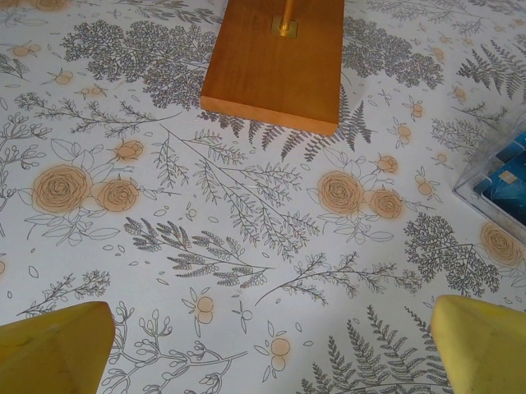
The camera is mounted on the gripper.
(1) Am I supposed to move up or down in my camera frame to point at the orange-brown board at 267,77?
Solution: up
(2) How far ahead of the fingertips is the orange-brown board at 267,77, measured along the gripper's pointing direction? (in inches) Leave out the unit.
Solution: 9.2
